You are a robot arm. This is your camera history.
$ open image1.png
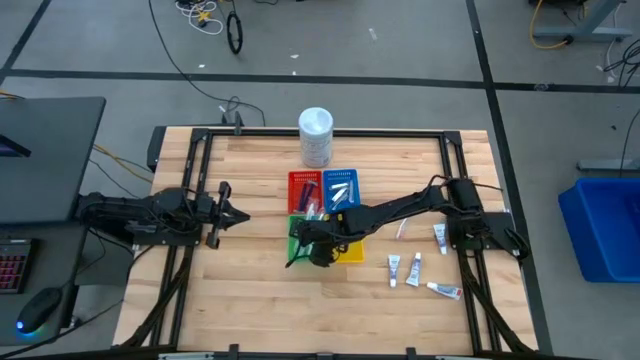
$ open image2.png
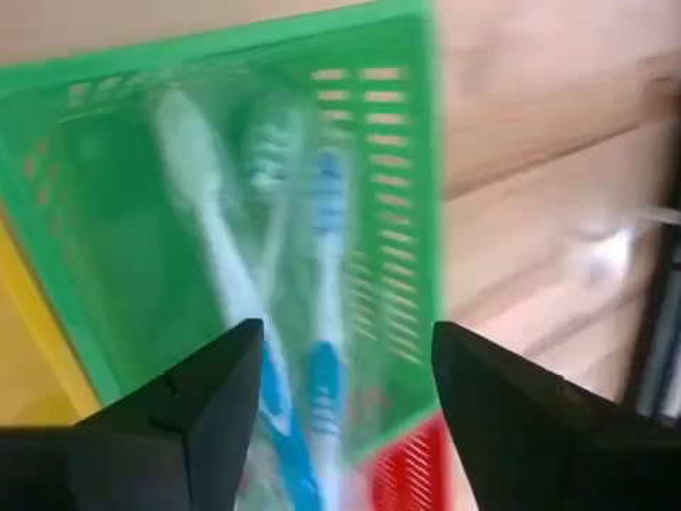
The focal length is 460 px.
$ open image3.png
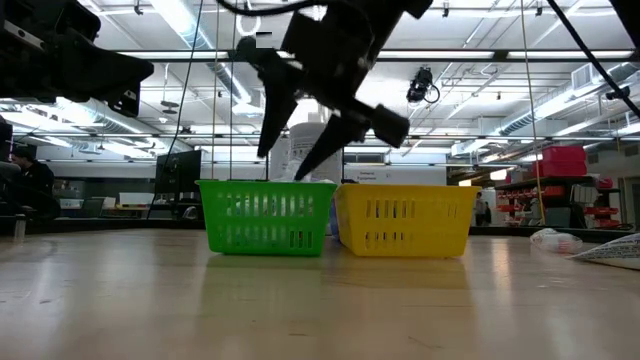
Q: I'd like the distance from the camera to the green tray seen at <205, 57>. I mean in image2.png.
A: approx. 3.9 inches
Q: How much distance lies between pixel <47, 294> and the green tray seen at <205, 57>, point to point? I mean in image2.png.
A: approx. 2.4 inches
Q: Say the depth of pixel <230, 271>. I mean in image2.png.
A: approx. 4.9 inches
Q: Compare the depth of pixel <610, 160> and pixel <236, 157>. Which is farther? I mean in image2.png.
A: pixel <610, 160>
